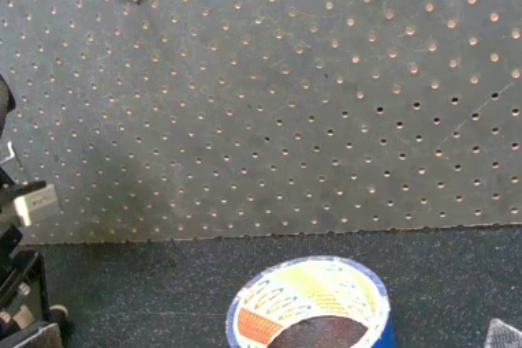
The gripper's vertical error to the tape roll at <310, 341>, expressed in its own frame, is 5.9 inches down.
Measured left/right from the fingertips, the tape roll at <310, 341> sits 0.8 inches right.
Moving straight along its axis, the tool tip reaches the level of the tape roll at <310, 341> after 5.4 inches.
